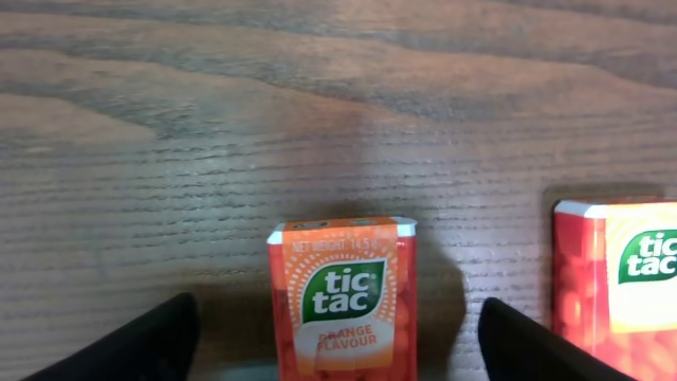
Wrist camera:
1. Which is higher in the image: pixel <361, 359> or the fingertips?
the fingertips
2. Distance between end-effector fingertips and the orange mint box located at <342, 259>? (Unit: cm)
approx 2.2 cm
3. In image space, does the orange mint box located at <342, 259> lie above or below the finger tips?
above
